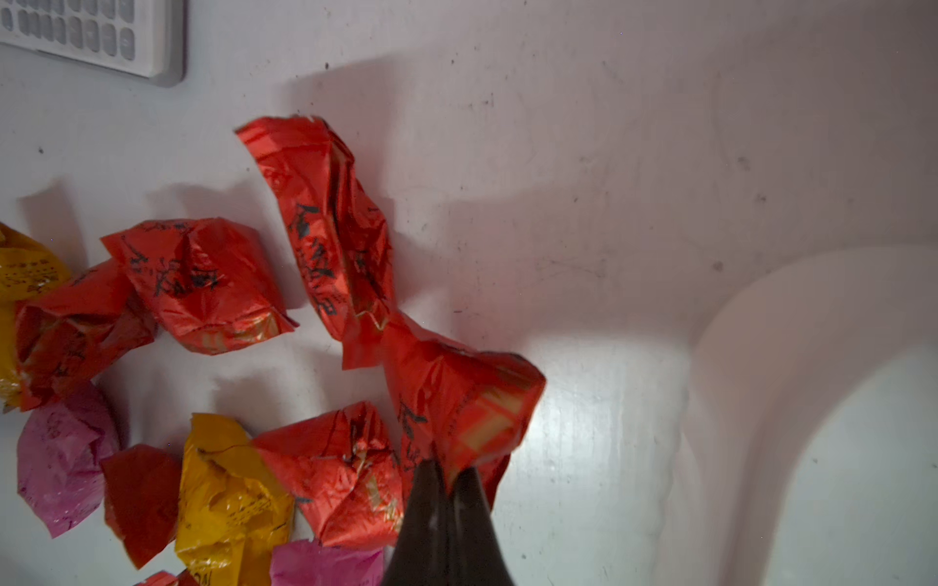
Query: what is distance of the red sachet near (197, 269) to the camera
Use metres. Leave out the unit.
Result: 0.151
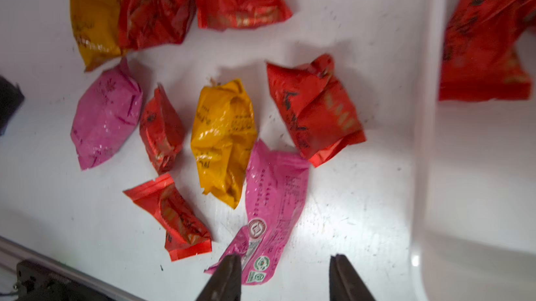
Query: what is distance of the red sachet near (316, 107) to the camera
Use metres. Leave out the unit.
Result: 0.163
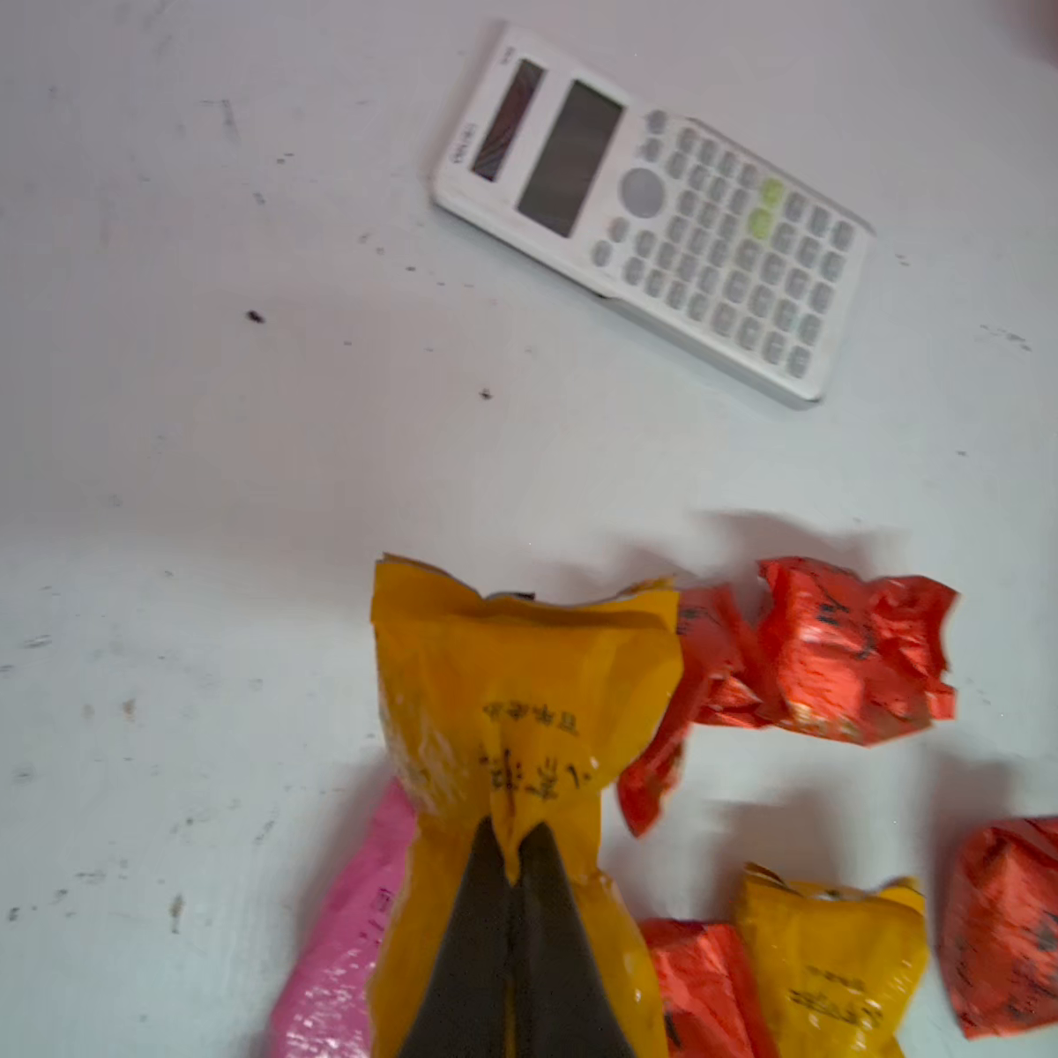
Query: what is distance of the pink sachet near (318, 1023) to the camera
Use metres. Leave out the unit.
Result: 0.170
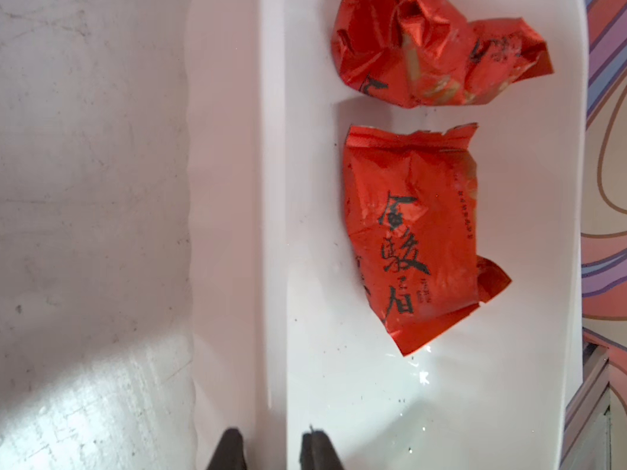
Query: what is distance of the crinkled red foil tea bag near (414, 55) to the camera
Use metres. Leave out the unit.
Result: 0.142
